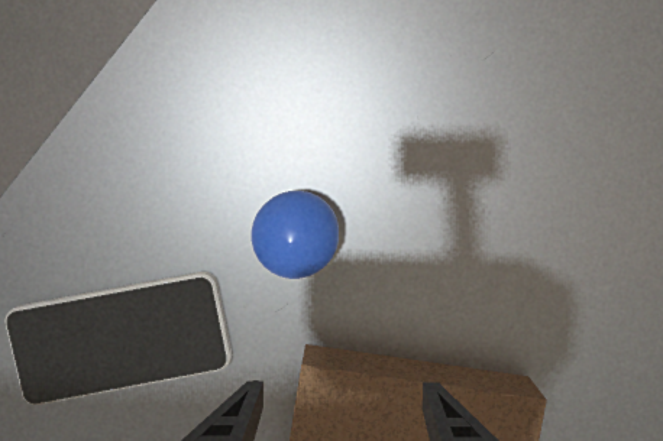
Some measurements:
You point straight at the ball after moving three centimetres left and one centimetre up.
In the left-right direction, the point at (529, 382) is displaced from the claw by thirteen centimetres right.
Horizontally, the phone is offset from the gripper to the left.
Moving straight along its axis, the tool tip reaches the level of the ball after thirteen centimetres.
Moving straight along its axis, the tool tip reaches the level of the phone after eighteen centimetres.
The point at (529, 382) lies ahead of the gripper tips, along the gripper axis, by eighteen centimetres.
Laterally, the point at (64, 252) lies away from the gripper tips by twenty centimetres left.
